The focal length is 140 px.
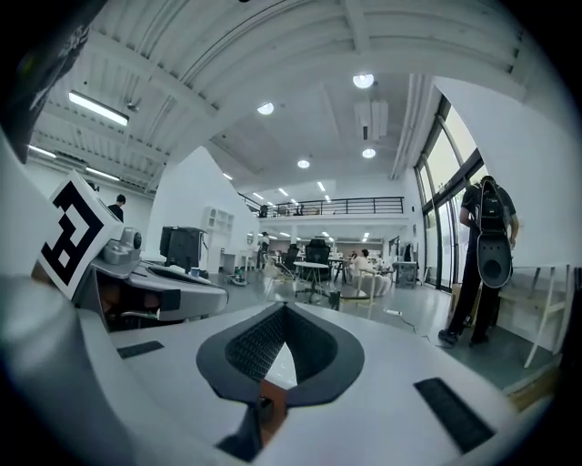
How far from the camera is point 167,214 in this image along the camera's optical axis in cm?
240.7

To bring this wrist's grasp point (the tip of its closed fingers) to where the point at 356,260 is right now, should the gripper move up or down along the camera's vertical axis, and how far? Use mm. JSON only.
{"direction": "down", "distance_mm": 657}

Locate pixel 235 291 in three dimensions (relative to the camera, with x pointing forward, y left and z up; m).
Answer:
(2.308, 0.964, -1.033)

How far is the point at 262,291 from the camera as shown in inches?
100.30

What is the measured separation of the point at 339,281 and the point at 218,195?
4693 mm

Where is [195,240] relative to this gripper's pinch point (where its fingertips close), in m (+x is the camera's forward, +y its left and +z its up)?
(2.178, 1.707, -0.058)

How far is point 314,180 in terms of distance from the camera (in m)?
6.708

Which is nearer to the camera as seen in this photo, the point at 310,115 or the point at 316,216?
the point at 310,115

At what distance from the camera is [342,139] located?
4609 mm

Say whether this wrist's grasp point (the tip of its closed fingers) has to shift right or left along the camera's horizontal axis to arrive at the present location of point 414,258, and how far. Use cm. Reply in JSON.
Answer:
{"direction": "right", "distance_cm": 428.7}

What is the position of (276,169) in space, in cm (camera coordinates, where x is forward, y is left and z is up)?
(736.0, 64.2, 368.6)

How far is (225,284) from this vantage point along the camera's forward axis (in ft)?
8.656

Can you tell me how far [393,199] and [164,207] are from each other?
781.9cm

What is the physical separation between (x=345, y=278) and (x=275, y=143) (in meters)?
6.063

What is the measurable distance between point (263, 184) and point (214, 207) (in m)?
4.733

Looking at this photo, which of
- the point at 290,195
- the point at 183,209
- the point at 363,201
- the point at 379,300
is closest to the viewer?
the point at 379,300

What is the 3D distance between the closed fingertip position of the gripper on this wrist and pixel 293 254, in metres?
4.182

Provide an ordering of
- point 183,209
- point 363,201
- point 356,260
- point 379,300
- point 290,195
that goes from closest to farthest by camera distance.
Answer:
point 379,300 < point 183,209 < point 356,260 < point 363,201 < point 290,195

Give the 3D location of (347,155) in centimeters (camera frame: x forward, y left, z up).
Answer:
(533.6, -264.3, 353.2)

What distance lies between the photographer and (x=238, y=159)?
6565 millimetres

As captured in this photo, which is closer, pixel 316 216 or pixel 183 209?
pixel 183 209

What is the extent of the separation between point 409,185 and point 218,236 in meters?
7.334

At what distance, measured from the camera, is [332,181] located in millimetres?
6764

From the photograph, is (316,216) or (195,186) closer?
(195,186)

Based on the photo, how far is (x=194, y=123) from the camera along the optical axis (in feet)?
4.986

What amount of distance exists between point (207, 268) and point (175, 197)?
6.200 ft

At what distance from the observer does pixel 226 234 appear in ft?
13.989
